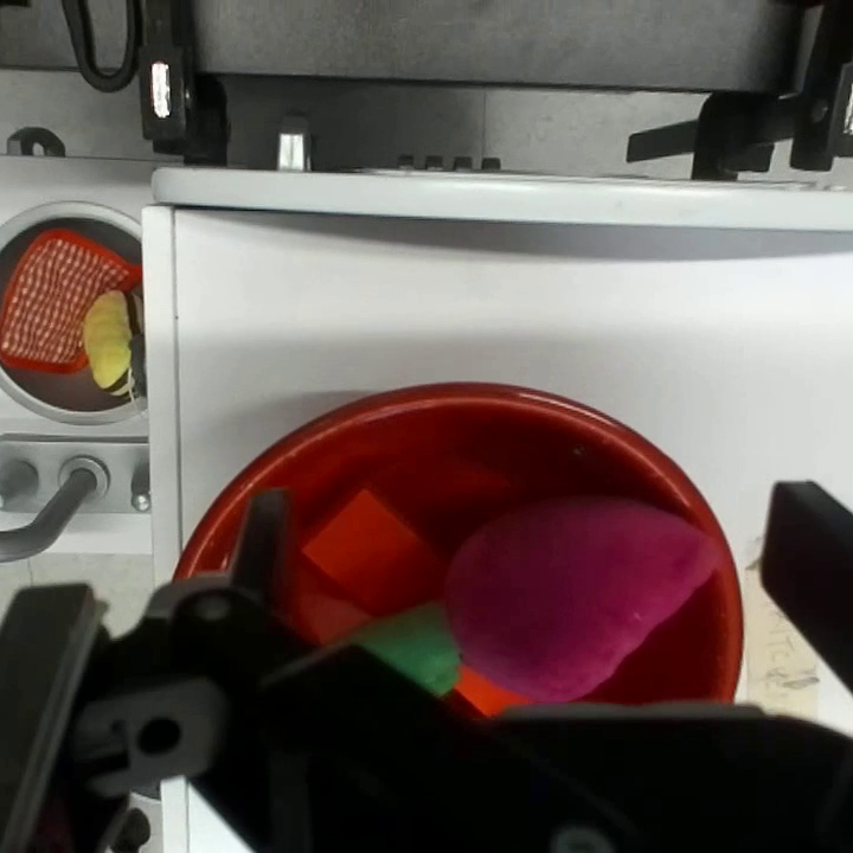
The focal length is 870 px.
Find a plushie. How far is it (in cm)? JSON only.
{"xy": [568, 597], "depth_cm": 22.3}
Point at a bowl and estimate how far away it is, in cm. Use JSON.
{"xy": [460, 416], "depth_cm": 23.2}
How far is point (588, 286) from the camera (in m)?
0.266
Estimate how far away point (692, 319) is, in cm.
26.9
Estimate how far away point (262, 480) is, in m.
0.223
